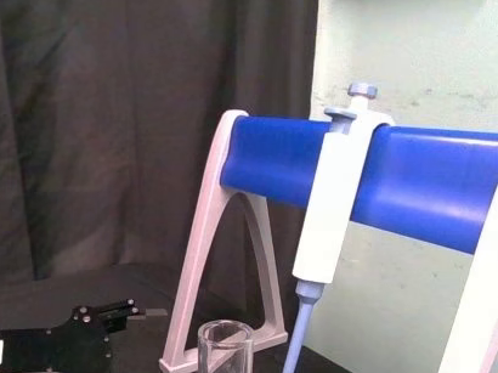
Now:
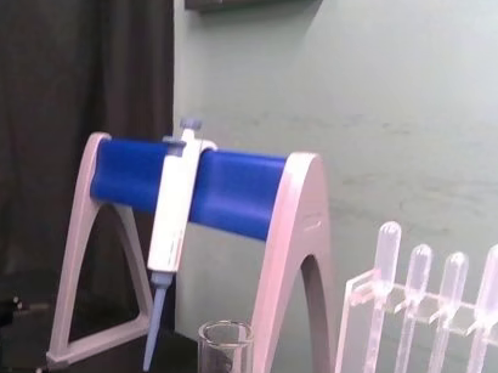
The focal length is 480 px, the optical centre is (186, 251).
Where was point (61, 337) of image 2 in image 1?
[177, 342]
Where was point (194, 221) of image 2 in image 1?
[357, 220]
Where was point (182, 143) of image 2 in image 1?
[351, 116]
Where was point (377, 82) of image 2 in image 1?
out of view
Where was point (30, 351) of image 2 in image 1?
[143, 355]
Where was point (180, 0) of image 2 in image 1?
out of view
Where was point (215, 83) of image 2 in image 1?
[365, 57]
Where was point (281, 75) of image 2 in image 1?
[454, 43]
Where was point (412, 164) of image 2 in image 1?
out of view
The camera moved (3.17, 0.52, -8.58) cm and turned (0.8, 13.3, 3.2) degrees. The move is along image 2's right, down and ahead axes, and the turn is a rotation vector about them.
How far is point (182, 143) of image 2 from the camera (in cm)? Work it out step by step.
Match in image 1: (351, 116)
Lens distortion: small
Without the rotation = (351, 116) rotated by (-0.8, -13.3, -3.2) degrees = (226, 124)
Disparity in x = 226 - 182 = 44 px
Pixels from centre = 226 - 186 = 40 px
Depth = (focal length · move right - pixels from centre · move ahead) / disparity = (480 · 3.17 - 40 · (-8.58)) / 44 = (1521.6 - (-343.2)) / 44 = 1864.8 / 44 = 42.4 cm
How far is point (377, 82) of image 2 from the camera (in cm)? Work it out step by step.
Match in image 1: out of view, so can't triangulate
Depth by eye ≈ 69.6 cm
